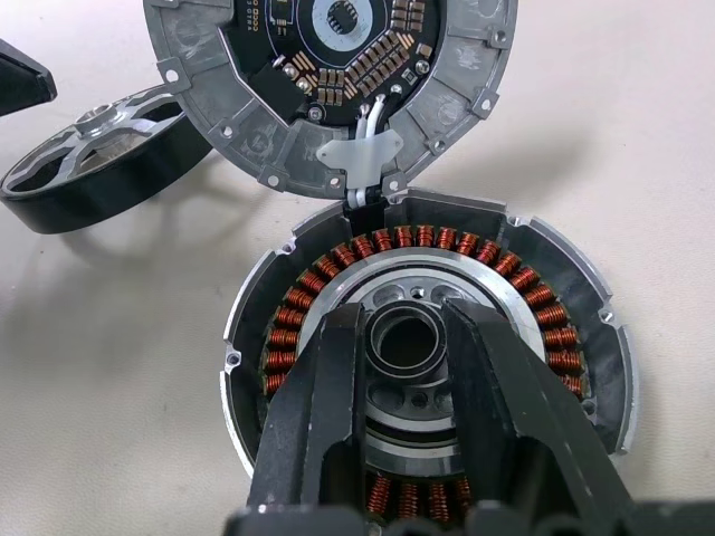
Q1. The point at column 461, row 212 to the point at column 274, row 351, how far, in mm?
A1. Approximately 63 mm.

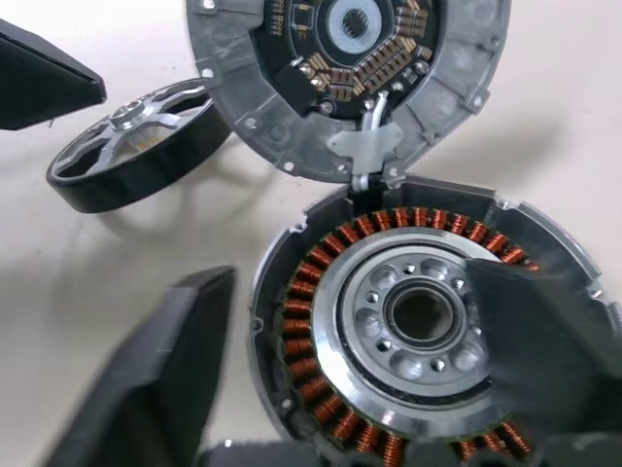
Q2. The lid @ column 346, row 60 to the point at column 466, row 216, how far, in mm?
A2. Approximately 60 mm.

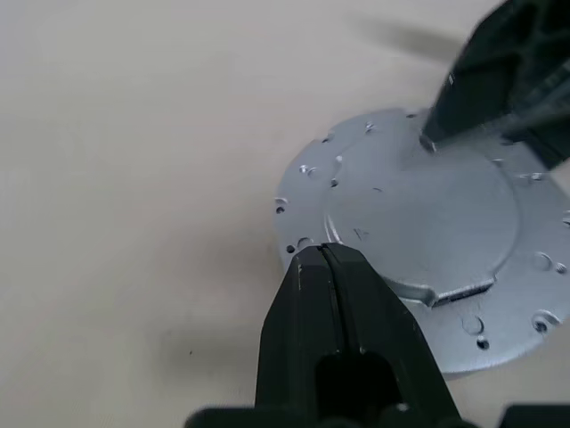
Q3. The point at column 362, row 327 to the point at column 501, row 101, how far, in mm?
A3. Approximately 87 mm.

